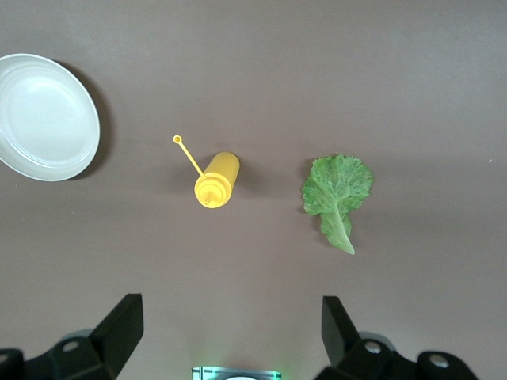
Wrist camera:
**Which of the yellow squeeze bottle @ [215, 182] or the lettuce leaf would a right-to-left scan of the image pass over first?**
the lettuce leaf

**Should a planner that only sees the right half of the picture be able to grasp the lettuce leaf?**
yes

